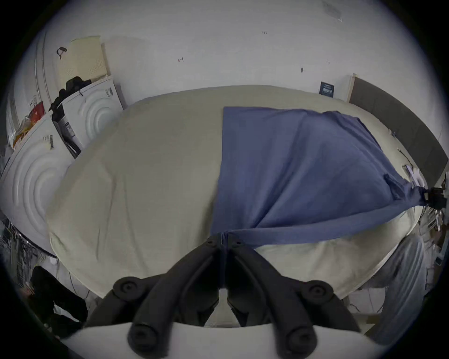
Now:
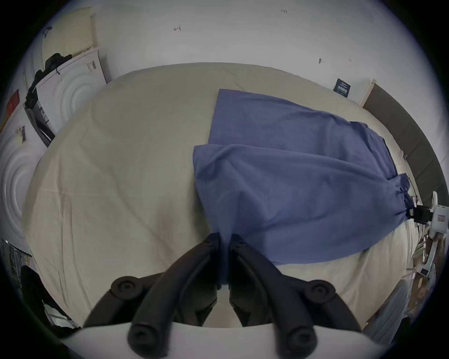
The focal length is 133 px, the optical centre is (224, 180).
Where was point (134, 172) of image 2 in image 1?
[181, 151]
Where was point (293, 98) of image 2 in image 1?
[277, 105]
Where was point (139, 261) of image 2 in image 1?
[188, 191]
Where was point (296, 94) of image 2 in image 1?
[280, 102]
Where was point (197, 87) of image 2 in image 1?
[208, 106]
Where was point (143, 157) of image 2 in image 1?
[185, 144]
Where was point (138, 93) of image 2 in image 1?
[163, 113]
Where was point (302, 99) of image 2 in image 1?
[284, 105]
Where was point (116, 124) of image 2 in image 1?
[155, 131]
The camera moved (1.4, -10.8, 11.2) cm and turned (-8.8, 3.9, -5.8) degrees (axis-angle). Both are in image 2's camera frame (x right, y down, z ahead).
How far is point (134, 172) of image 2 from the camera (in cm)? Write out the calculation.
Match in image 1: (181, 151)
Lens distortion: too large to triangulate
Depth: about 15.4 cm
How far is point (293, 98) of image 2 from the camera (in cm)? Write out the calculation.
Match in image 1: (277, 105)
Lens distortion: too large to triangulate
Depth: about 31.1 cm
